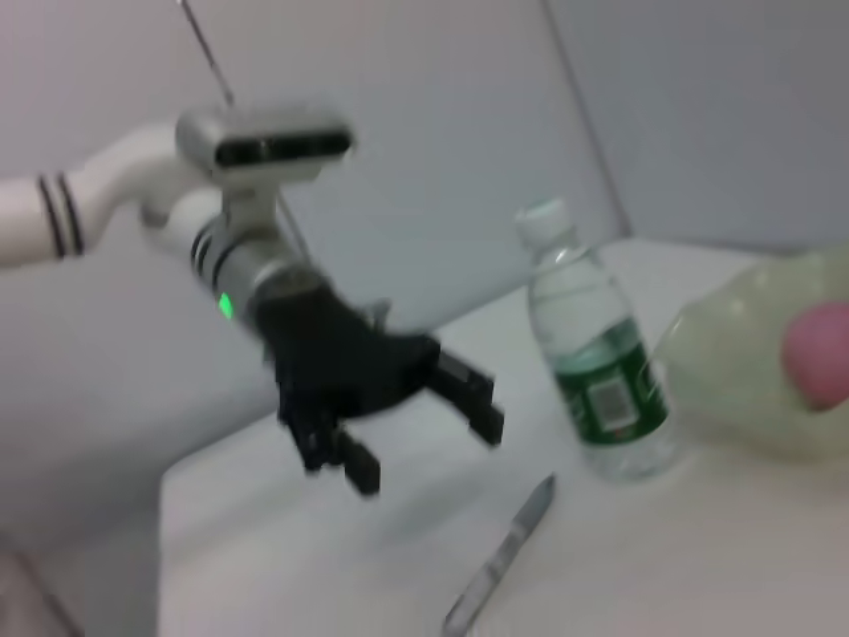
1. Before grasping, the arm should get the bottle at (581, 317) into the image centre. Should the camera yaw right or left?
right
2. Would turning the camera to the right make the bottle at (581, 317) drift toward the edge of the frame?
no
